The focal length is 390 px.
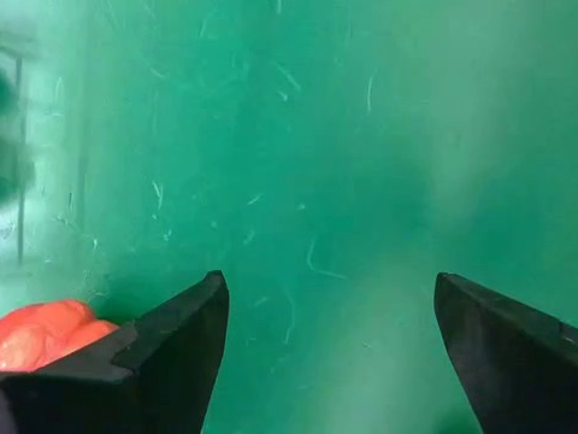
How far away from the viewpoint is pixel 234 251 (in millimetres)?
207

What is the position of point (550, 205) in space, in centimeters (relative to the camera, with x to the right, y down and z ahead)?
(11.3, -0.5, 16.5)

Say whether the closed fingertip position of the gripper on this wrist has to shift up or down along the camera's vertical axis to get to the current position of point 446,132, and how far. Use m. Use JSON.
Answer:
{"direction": "up", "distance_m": 0.058}

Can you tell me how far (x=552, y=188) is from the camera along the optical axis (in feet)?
0.537

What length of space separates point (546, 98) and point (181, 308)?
0.168m

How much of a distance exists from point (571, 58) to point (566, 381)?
5.97 inches

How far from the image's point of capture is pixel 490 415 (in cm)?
8.0

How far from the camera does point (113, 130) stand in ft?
0.716

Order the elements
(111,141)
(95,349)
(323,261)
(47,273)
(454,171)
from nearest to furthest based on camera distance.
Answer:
(95,349), (454,171), (323,261), (111,141), (47,273)

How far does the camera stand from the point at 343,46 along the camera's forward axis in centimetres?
18.0

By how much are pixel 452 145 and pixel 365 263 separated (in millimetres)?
67

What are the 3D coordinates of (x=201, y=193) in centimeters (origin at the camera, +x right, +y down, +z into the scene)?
(-4.6, -1.2, 20.8)

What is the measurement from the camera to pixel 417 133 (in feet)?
0.578

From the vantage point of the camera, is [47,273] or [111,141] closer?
[111,141]

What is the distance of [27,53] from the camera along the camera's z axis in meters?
0.228

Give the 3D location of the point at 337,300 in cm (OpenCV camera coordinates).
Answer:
(2.4, 4.2, 19.5)

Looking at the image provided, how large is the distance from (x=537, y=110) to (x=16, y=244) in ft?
0.971

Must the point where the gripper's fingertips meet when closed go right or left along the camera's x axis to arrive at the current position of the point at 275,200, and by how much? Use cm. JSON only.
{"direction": "left", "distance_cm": 2.0}

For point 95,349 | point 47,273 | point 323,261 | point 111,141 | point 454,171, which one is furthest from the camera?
point 47,273

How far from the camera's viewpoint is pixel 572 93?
158mm

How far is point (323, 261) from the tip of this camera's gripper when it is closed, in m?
0.086

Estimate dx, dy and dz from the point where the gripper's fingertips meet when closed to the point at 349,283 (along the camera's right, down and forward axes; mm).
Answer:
(17, 13, 83)

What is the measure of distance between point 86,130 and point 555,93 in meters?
0.235

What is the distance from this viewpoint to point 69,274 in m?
0.238

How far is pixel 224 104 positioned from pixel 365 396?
165mm

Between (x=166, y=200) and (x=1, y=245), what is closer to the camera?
(x=166, y=200)
